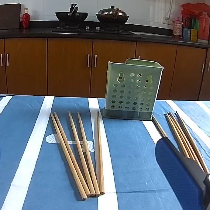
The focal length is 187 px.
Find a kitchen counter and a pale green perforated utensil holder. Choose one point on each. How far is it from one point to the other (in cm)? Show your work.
Kitchen counter: at (80, 33), depth: about 146.3 cm
Pale green perforated utensil holder: at (131, 89), depth: about 42.5 cm
Gap in the image plane: about 46.1 cm
Depth gap = 146.3 - 42.5 = 103.8 cm
Total distance = sqrt(gap in the image plane^2 + depth gap^2) = sqrt(46.1^2 + 103.8^2) = 113.6 cm
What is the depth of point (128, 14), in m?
1.91
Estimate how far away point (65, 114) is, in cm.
46.6
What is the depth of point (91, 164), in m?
0.29
